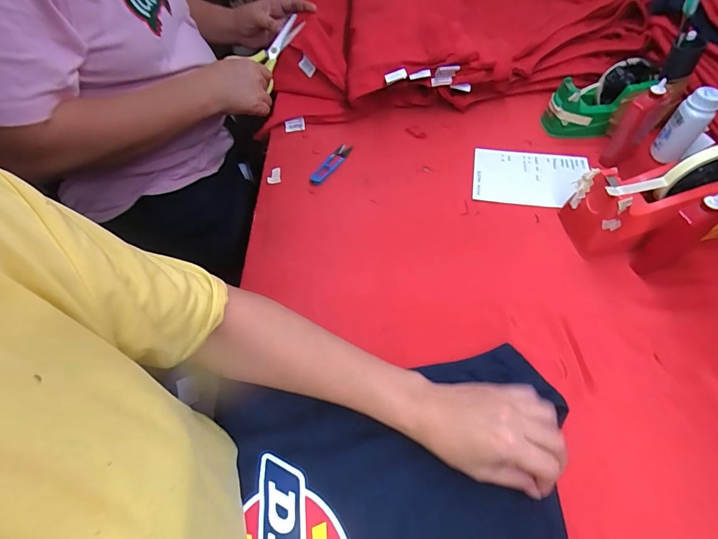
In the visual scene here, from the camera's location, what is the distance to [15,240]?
189 millimetres

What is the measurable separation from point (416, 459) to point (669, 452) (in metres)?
0.245

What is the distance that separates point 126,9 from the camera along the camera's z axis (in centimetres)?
50.8

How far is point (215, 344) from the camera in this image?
13.01 inches

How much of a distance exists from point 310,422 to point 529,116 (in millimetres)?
586

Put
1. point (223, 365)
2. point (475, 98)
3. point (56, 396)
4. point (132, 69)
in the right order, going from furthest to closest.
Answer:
point (475, 98)
point (132, 69)
point (223, 365)
point (56, 396)

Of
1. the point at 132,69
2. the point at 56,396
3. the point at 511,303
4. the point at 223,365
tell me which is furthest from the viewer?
the point at 132,69

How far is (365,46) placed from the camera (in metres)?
0.628

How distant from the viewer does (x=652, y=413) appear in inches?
15.21

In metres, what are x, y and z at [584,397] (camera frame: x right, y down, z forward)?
(0.233, 0.133, 0.392)

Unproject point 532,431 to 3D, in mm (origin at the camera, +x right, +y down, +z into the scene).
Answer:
(140, 130, 307)

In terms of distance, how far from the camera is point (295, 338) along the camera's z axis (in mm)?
334

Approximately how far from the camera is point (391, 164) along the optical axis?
1.950ft

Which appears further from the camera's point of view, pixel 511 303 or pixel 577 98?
pixel 577 98

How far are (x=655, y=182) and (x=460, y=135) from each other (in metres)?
0.284

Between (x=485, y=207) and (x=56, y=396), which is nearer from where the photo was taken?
(x=56, y=396)

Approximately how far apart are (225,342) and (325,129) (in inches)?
17.81

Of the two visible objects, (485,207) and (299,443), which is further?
(485,207)

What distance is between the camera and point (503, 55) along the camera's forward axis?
2.062 ft

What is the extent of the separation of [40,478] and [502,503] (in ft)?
1.102

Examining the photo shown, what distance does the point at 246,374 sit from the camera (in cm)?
34.3

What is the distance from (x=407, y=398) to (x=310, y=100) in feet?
1.908

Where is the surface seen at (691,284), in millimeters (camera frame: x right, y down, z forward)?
(399, 19, 457)
